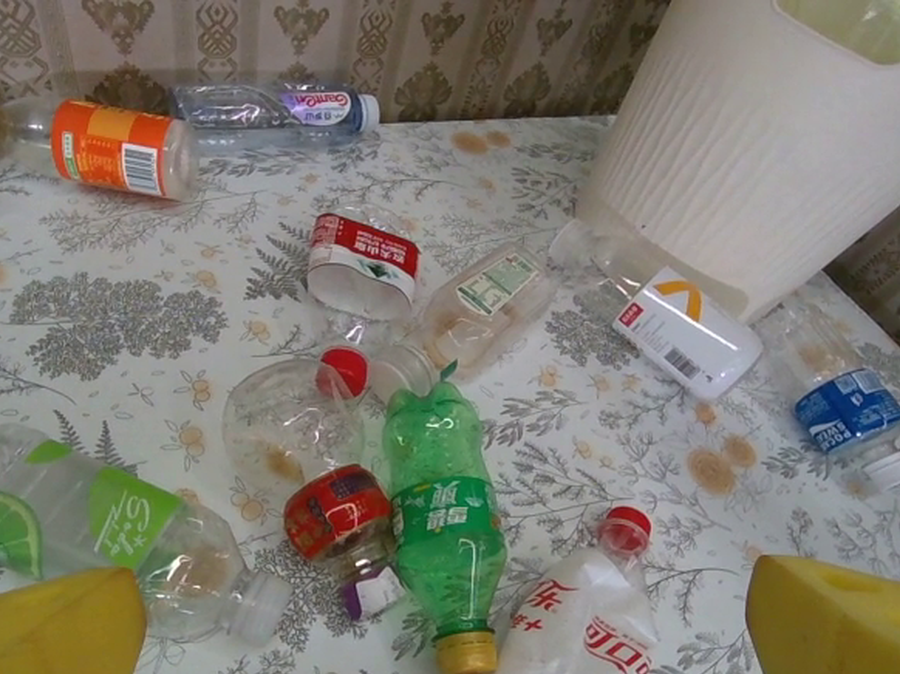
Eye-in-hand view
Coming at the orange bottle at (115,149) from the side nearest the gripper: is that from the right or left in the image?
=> right
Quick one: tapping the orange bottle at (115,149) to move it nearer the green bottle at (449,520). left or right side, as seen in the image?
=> left
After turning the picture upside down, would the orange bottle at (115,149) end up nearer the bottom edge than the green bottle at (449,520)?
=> yes
